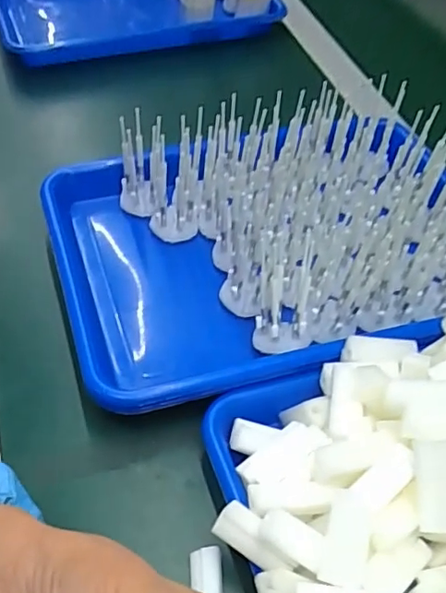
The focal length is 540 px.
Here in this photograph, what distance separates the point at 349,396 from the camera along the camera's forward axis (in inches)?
12.59

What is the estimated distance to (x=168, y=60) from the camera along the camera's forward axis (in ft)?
2.29

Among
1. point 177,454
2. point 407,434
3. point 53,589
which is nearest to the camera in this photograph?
point 53,589

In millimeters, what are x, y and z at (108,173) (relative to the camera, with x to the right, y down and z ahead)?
(-100, -98, 488)

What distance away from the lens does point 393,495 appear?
0.28 metres

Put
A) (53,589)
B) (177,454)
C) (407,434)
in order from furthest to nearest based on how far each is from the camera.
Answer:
(177,454) > (407,434) > (53,589)

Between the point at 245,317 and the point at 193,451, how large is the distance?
112 millimetres

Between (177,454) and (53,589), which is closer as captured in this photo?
(53,589)

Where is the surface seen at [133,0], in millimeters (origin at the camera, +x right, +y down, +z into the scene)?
(-137, -413, 892)

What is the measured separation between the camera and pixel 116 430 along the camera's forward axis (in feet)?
1.14

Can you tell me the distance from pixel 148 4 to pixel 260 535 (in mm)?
849

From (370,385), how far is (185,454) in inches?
4.80

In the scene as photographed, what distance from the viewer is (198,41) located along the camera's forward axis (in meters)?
0.72

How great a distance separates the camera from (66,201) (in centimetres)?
48.8

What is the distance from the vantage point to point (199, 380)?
13.29 inches

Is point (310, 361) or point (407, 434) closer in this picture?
point (407, 434)

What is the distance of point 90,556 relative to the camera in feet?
0.49

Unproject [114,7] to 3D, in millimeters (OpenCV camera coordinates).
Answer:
(-167, -408, 899)

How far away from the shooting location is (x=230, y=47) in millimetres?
738

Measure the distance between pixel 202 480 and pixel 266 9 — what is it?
60.2cm

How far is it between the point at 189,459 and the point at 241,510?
0.254ft
